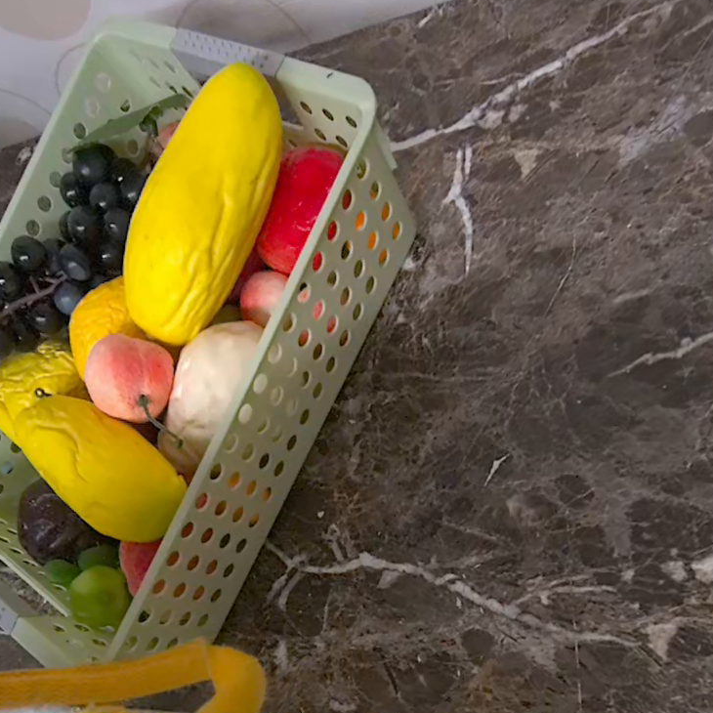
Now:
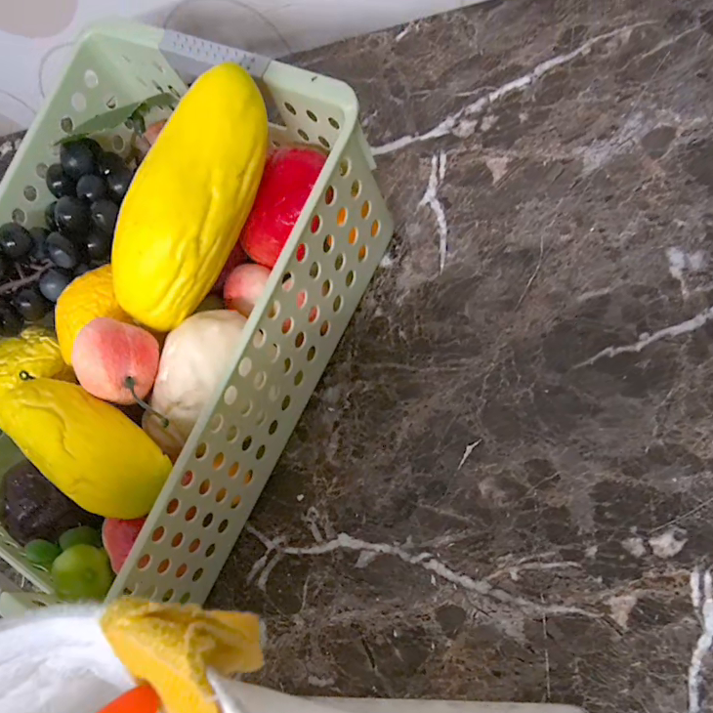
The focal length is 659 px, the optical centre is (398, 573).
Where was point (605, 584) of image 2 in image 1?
[642, 611]
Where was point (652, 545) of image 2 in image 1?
[695, 569]
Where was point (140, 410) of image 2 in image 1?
[154, 429]
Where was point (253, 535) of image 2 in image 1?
[273, 553]
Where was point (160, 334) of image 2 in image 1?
[174, 349]
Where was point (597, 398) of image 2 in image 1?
[634, 409]
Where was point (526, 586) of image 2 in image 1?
[558, 611]
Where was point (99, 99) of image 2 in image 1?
[112, 102]
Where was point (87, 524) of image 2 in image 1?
[104, 544]
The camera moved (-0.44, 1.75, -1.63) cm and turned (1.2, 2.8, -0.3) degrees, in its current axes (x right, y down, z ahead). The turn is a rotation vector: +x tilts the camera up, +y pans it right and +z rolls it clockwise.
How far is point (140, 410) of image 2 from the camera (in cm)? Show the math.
Match in image 1: (154, 429)
Lens distortion: small, but non-square pixels can throw off triangulation
Depth by eye ~ 36.5 cm
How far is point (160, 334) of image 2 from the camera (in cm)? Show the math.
Match in image 1: (174, 349)
Lens distortion: small, but non-square pixels can throw off triangulation
Depth by eye ~ 35.7 cm
